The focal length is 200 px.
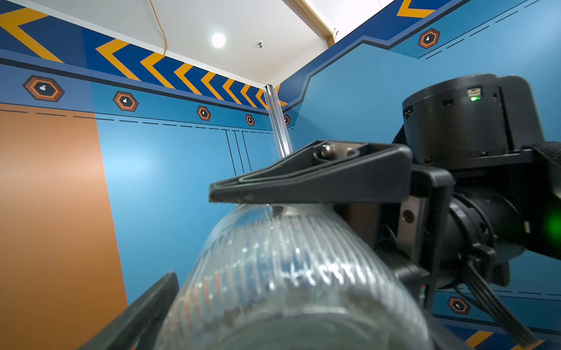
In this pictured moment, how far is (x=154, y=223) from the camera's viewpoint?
42.1cm

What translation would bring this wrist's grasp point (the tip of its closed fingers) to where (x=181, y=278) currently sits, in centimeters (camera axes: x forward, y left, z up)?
(34.0, 20.8, -17.1)

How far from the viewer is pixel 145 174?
0.431 meters

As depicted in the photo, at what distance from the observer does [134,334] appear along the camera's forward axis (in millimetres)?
67

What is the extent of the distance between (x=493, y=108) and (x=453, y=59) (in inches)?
21.55

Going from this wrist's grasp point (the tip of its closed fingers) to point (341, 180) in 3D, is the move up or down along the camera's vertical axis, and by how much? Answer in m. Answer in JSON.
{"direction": "up", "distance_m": 0.047}

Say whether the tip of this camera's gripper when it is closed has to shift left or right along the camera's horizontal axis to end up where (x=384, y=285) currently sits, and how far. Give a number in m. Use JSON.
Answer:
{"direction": "right", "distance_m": 0.029}

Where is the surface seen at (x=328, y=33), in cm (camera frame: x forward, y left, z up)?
(212.6, -58.4, 141.0)

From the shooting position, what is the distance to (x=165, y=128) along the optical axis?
19.27 inches

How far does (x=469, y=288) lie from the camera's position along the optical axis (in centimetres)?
10.0

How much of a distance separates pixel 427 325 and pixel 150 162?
51.1 centimetres

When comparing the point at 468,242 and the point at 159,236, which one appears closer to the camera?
the point at 468,242

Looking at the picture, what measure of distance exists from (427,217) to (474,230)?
44mm

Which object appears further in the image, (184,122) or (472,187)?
(184,122)

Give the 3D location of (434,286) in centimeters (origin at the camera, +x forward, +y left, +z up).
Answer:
(9.2, -7.5, -5.0)

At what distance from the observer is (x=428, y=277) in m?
0.089

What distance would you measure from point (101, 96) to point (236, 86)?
41.8 centimetres

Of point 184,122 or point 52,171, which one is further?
point 184,122

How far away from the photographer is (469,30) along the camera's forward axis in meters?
0.475

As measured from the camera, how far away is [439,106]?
0.431 feet

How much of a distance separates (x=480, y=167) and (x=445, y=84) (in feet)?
0.180

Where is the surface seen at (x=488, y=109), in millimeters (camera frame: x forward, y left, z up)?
(119, -130, 36)

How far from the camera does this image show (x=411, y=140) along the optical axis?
0.496 feet

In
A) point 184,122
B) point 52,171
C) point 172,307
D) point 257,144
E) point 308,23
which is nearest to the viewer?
point 172,307

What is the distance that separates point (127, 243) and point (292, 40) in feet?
7.606

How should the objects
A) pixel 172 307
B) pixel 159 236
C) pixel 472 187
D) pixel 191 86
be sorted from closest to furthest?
pixel 172 307 → pixel 472 187 → pixel 159 236 → pixel 191 86

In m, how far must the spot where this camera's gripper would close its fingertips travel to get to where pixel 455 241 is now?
0.097
